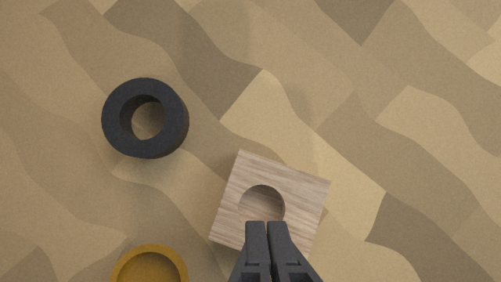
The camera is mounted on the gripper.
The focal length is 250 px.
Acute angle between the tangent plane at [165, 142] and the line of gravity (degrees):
89
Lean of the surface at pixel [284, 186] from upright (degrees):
90
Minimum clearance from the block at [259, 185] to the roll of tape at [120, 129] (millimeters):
42
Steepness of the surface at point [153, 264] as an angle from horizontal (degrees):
0
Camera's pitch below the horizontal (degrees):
83
